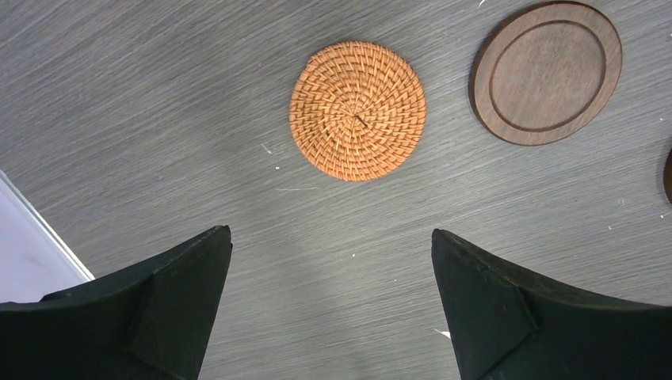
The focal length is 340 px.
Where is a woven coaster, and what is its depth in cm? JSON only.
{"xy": [357, 110], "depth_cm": 24.5}
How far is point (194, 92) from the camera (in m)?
0.257
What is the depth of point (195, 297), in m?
0.112
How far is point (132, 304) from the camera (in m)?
0.077
